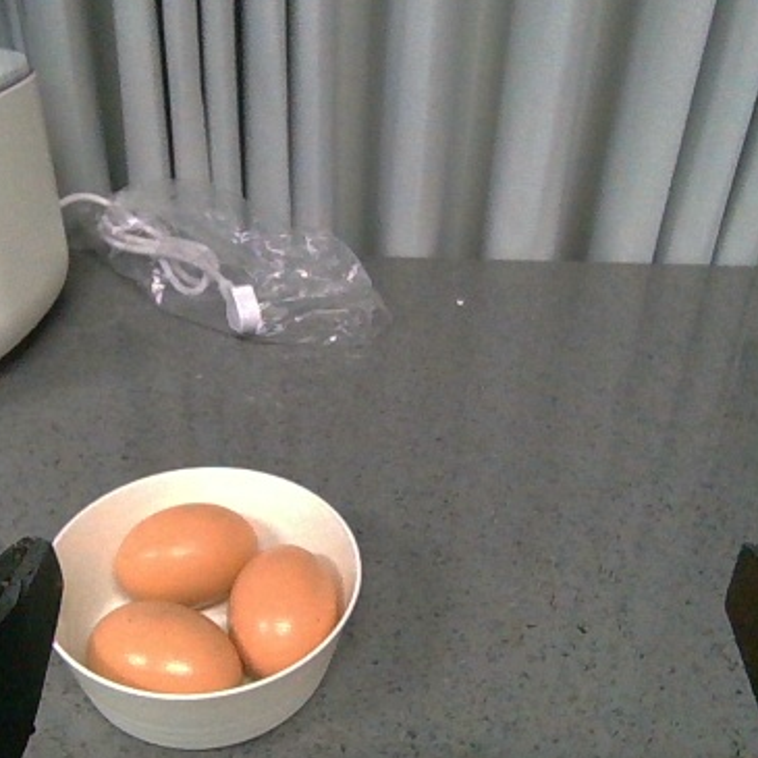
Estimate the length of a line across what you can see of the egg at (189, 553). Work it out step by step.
Physical span: about 5.1 cm
Endpoints: (121, 544), (246, 562)
Span in pixels = sqrt((246 - 121)^2 + (562 - 544)^2) = 126 px
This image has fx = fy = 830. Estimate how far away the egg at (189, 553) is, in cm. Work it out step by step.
Distance from the camera = focal length * physical span / span in pixels = 830 * 5.1 / 126 = 33.6 cm
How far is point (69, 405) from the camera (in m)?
0.485
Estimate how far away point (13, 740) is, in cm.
9.0
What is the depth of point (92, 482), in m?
0.421
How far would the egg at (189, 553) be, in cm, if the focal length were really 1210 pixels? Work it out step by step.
Distance from the camera = focal length * physical span / span in pixels = 1210 * 5.1 / 126 = 49.0 cm
